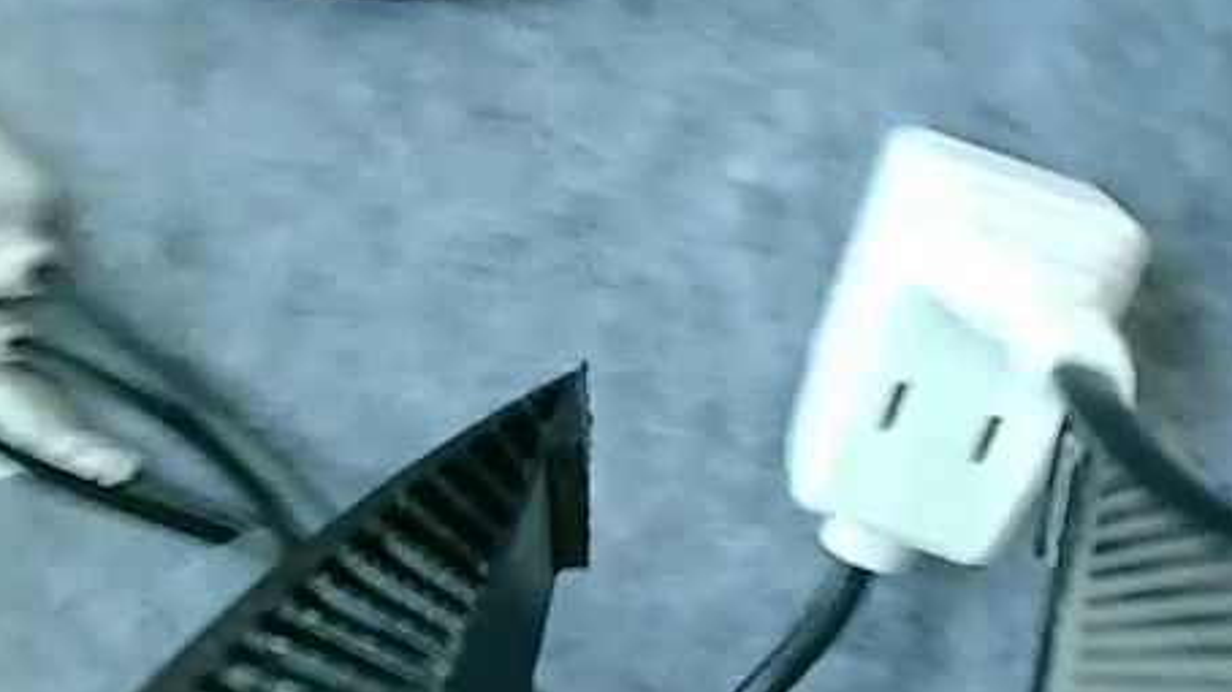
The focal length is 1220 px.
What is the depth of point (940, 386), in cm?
15.2
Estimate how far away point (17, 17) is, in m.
0.22
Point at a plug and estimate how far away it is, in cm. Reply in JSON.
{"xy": [986, 267], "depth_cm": 14.4}
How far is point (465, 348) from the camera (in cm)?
19.6
